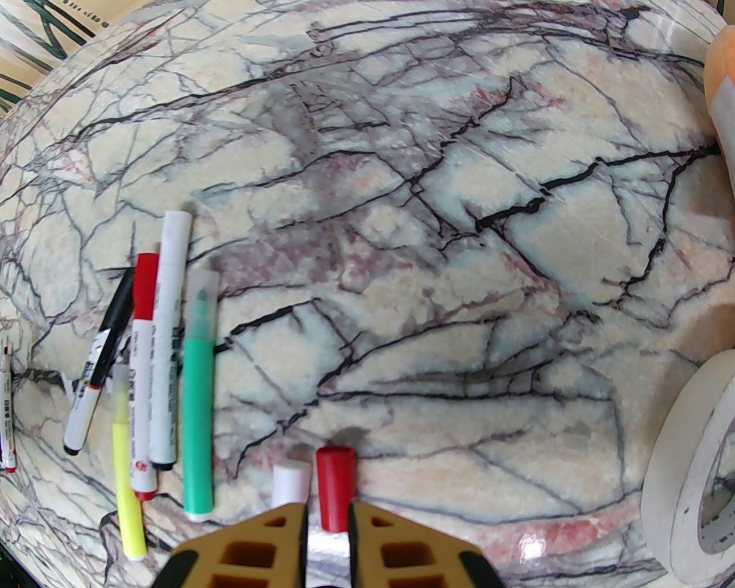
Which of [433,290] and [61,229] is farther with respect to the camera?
[61,229]

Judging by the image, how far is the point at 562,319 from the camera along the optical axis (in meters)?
0.14

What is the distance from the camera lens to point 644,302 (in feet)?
0.42

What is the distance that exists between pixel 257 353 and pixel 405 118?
138 millimetres

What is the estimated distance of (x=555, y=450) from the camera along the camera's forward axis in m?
0.13

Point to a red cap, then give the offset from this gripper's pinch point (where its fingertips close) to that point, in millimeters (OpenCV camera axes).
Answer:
(336,488), offset (0, 31, 57)

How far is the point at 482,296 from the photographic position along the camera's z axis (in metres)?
0.15

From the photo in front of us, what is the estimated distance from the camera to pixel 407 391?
0.518 feet

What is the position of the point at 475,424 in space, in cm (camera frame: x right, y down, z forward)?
(6.0, 5.2, 14.7)

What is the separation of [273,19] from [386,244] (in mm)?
201

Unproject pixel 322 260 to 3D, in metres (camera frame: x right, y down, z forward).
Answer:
(-0.004, -0.017, 0.180)

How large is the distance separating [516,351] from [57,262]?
0.33 meters

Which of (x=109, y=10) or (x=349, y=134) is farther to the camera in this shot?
(x=109, y=10)

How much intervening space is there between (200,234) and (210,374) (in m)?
0.08

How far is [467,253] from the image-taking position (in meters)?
0.16

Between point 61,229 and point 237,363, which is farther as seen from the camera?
point 61,229

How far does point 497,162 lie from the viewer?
6.32 inches

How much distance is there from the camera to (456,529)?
0.457 feet

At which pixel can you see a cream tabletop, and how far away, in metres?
(459,258), 0.160 metres

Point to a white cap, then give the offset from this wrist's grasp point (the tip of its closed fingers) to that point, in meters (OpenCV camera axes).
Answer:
(290, 486), offset (-0.020, 0.033, 0.063)
